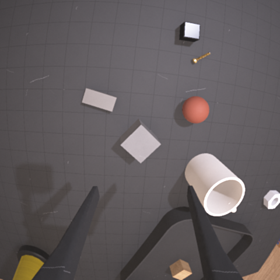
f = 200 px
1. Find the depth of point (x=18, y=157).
Around 28.9cm.
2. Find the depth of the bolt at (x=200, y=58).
Around 26.3cm.
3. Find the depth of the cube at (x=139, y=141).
Around 26.0cm.
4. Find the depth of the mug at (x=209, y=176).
Around 25.6cm.
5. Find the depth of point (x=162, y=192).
Around 33.4cm.
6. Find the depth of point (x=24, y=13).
Around 21.9cm.
